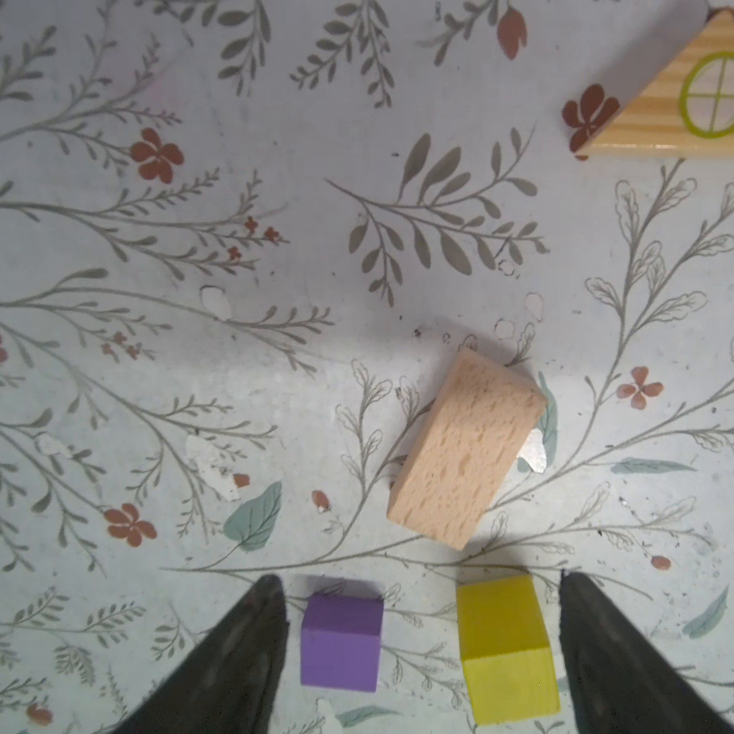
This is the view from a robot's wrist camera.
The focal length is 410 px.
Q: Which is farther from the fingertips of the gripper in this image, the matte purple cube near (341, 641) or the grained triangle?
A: grained triangle
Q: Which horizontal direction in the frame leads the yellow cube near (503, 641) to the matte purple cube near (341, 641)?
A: left
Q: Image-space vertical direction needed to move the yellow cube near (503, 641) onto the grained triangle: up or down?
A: up
